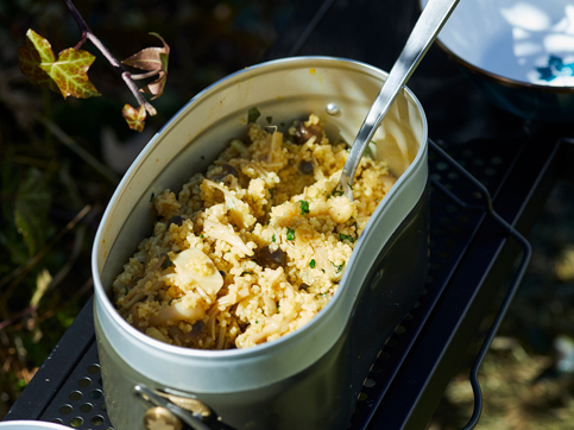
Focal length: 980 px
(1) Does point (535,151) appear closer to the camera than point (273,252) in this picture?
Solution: No.
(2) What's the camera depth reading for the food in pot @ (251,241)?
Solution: Roughly 44.4 cm.
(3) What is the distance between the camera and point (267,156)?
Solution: Roughly 48.1 cm.
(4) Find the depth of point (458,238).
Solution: Roughly 53.4 cm.
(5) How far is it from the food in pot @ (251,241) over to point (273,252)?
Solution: Roughly 1.1 cm.
